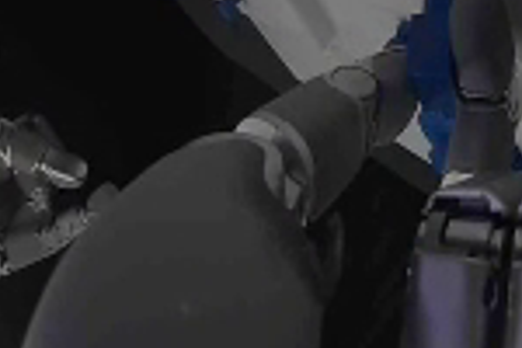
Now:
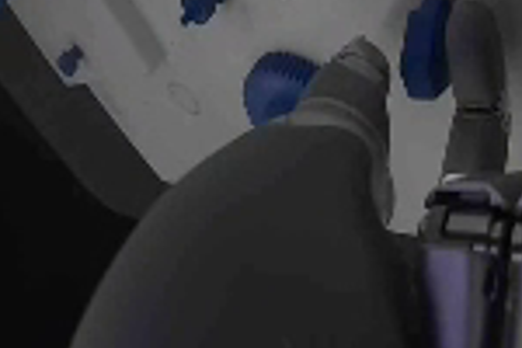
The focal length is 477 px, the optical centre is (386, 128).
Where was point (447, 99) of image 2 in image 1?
out of view
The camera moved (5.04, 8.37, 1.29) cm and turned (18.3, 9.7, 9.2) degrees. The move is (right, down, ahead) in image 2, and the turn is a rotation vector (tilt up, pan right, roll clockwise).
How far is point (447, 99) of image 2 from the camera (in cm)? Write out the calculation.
Same point in image 1: out of view, so can't triangulate
Estimated depth ≈ 17.7 cm
